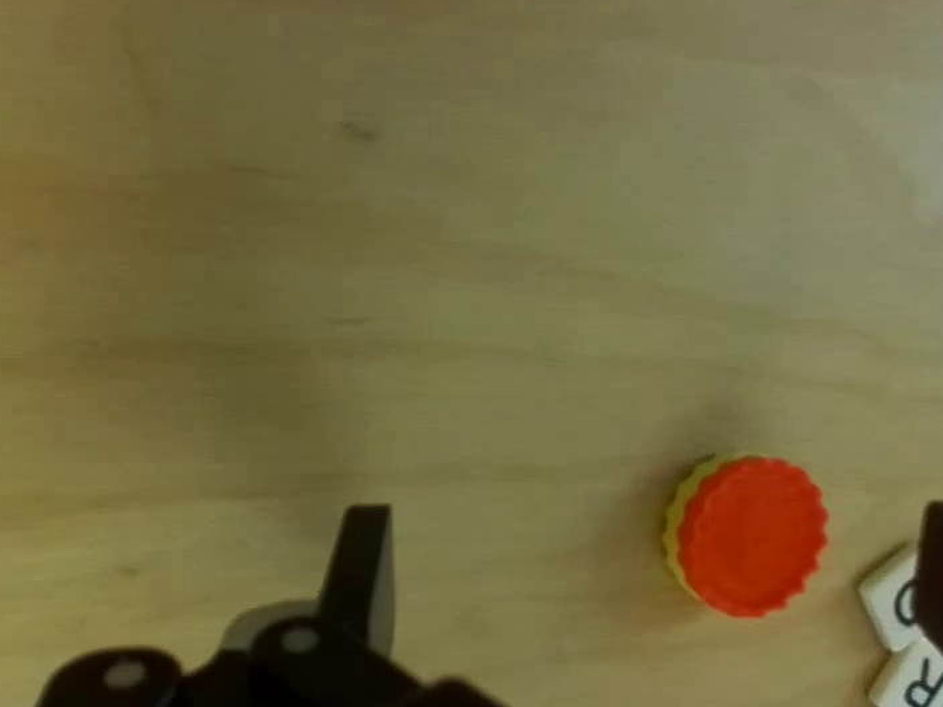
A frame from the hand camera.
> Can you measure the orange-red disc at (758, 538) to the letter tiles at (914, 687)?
7 cm.
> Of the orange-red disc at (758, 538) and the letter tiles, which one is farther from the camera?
The letter tiles.
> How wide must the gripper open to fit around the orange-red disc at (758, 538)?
3 cm.
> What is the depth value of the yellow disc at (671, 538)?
19 cm.
